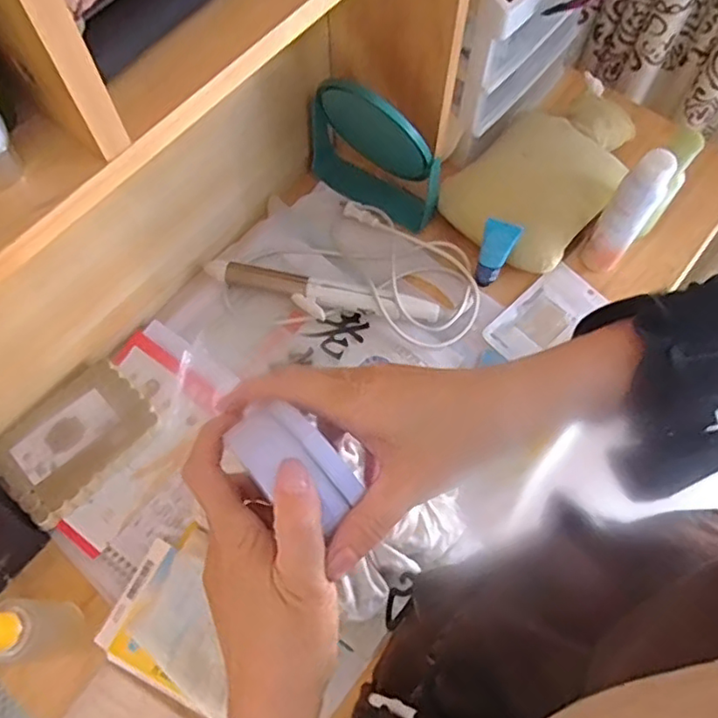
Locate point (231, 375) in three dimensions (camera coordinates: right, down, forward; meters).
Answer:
(-0.140, 0.018, 0.683)

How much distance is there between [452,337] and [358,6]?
0.353 metres

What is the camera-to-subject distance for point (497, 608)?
307 millimetres

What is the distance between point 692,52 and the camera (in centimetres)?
88.9

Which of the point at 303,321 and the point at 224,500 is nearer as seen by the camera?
the point at 224,500

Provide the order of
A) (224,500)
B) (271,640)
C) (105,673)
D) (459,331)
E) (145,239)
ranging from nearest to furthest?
1. (271,640)
2. (224,500)
3. (105,673)
4. (145,239)
5. (459,331)

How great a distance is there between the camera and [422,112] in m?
0.664

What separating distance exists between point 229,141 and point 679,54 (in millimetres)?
698

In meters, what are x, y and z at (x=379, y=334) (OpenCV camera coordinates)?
(0.023, -0.027, 0.704)

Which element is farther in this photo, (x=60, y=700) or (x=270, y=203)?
(x=270, y=203)

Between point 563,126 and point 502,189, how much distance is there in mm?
121

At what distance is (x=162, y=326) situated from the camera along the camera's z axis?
2.329 ft

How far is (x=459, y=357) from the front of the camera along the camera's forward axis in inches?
27.38

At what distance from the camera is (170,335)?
27.62 inches

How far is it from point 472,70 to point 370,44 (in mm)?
118

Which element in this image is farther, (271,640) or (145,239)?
(145,239)

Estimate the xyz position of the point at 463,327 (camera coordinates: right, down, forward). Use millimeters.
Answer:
(119, -35, 708)

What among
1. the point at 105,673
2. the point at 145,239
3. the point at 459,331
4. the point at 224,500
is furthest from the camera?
the point at 459,331

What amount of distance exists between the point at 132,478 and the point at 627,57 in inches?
34.57

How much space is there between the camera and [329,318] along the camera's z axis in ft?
2.359

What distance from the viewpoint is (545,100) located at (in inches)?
33.04

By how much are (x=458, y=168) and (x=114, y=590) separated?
612mm

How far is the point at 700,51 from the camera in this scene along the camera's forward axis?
2.851 feet
